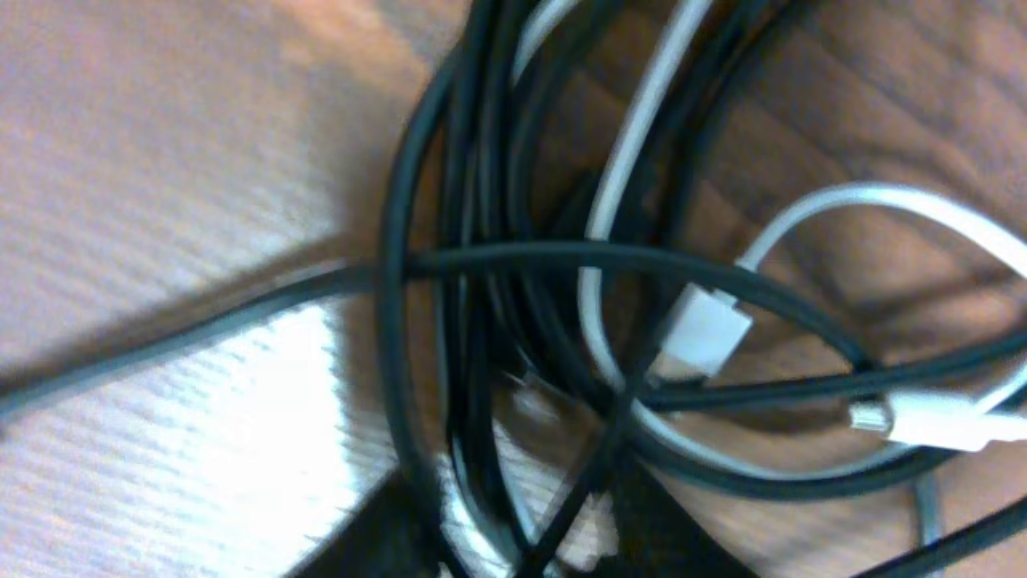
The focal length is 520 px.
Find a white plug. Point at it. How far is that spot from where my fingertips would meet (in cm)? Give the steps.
Where the fingertips would meet: at (511, 474), depth ≈ 9.5 cm
White plug: at (921, 418), depth ≈ 9.7 cm
Ahead = object depth - fingertip depth = 9.7 - 9.5 = 0.2 cm
Right of the fingertips ≈ 7.7 cm
Down from the fingertips ≈ -0.9 cm
Distance = √(ahead² + right² + down²) = √(0.2² + 7.7² + (-0.9)²) = 7.8 cm
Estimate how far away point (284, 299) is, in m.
0.093
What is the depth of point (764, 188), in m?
0.099
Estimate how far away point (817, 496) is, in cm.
10.8
